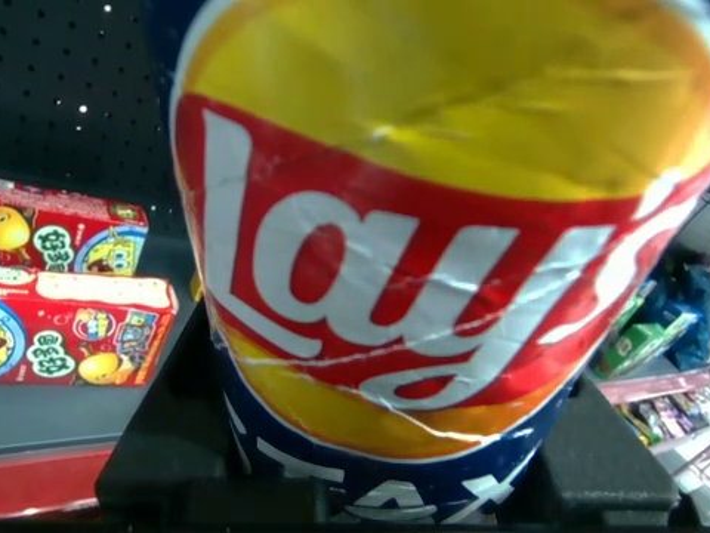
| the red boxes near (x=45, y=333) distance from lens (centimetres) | 31.8 |
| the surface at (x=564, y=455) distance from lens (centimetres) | 7.9 |
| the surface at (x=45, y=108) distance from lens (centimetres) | 43.5 |
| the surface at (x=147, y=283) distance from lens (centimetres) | 36.5 |
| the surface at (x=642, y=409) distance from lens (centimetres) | 160.8 |
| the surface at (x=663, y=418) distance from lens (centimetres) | 164.4 |
